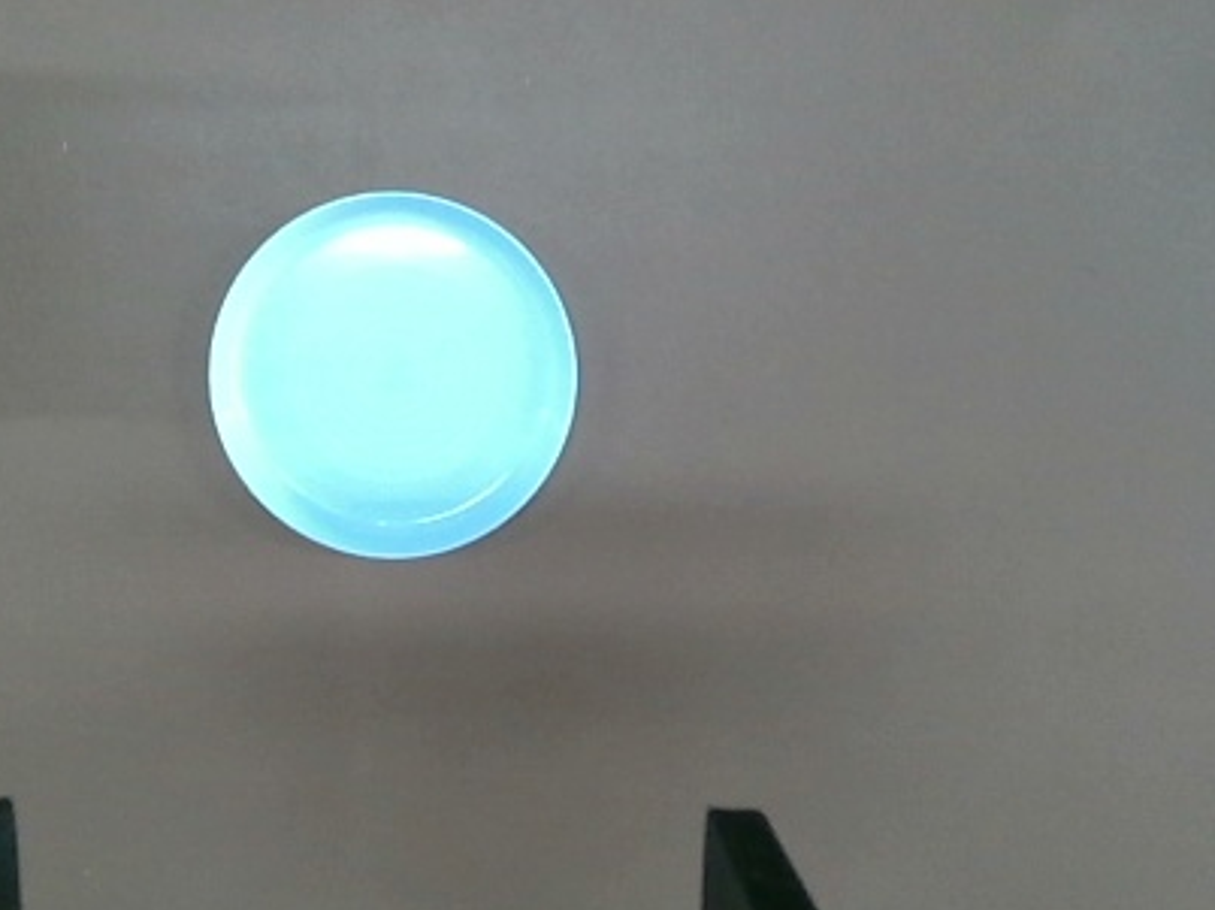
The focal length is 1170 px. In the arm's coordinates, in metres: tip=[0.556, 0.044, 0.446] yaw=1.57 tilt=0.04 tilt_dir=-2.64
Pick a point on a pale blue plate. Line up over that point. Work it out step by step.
Pale blue plate: pixel (391, 334)
Spot straight below the gripper: (438, 463)
Offset right in the picture: about -0.023 m
Offset up in the picture: about 0.067 m
Picture right, in the arm's axes = (cos(yaw), sin(yaw)) = (cos(1.57), sin(1.57)) = (0.001, 1.000)
Picture up, in the arm's axes = (-sin(yaw), cos(yaw)) = (-1.000, 0.001)
Move = offset right * picture right + offset up * picture up = -0.023 * (0.001, 1.000) + 0.067 * (-1.000, 0.001) = (-0.067, -0.023) m
New position = tip + move = (0.556, 0.044) + (-0.067, -0.023) = (0.489, 0.021) m
Distance to move = sqrt((-0.067)^2 + (-0.023)^2) = 0.071 m
Lined up before the move (within 0.02 m)? 0.071 >= 0.02, so no
